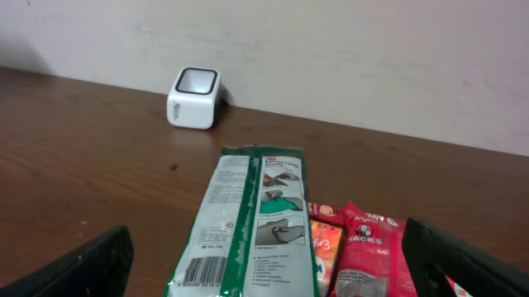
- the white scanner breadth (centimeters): 9.4
